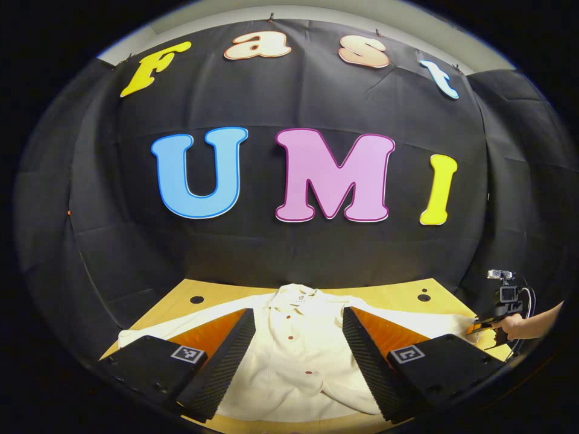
the spot at pixel (234, 201) further than 26 centimetres from cam
Answer:
Yes
distance the spot at pixel (336, 260) and the spot at pixel (414, 135)
Answer:
About 55.1 centimetres
What depth would a depth sensor at the camera report for the spot at pixel (239, 92)?
Answer:
About 45.0 centimetres
depth from camera for the spot at pixel (176, 162)
Answer:
About 51.2 centimetres
Relative to the camera, is the spot at pixel (308, 149) nearer than the spot at pixel (336, 260)?
Answer:
Yes
